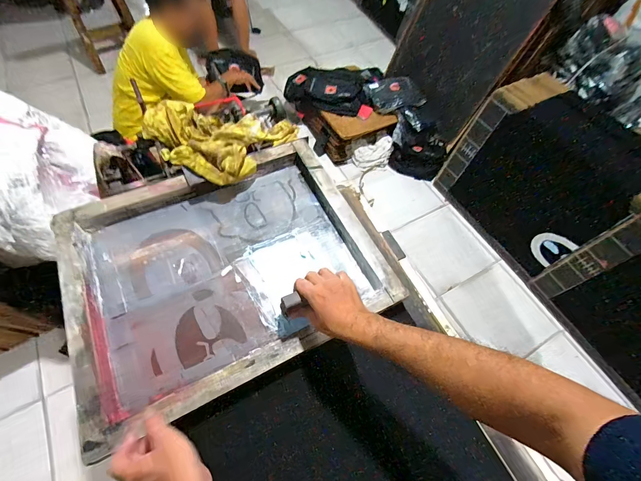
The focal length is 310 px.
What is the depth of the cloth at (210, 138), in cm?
79.8
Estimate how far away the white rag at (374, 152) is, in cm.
180.9
